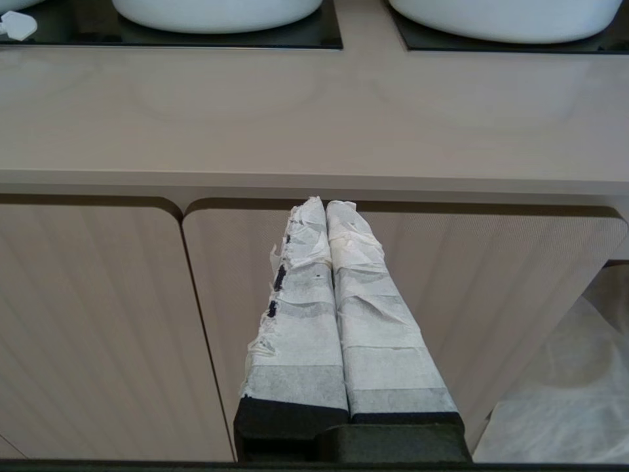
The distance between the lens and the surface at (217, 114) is 42.4 cm.
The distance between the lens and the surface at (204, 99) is 44.3 cm.
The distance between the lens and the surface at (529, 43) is 58.1 cm.
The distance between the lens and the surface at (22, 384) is 59.9 cm.
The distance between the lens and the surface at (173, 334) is 50.3 cm.
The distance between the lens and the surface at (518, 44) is 58.1 cm.
